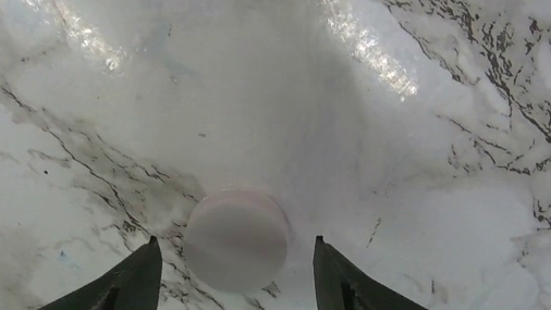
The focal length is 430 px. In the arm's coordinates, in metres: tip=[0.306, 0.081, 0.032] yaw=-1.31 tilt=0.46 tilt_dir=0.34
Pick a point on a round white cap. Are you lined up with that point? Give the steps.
Round white cap: pixel (237, 240)
Where the gripper would land: (239, 236)
Gap right in the image ≈ -0.001 m
Gap up in the image ≈ -0.002 m
Image right, in the arm's axes = (cos(yaw), sin(yaw)) = (cos(-1.31), sin(-1.31)) = (0.258, -0.966)
Image up, in the arm's axes = (-sin(yaw), cos(yaw)) = (0.966, 0.258)
Move = gap right × image right + gap up × image up = -0.001 × (0.258, -0.966) + (-0.002) × (0.966, 0.258) = (-0.002, 0.000) m
Target = tip + move = (0.306, 0.081) + (-0.002, 0.000) = (0.304, 0.081) m
Length of the move = √((-0.002)² + 0.000²) = 0.002 m
Lined up (within 0.02 m)? 0.002 < 0.02, so yes
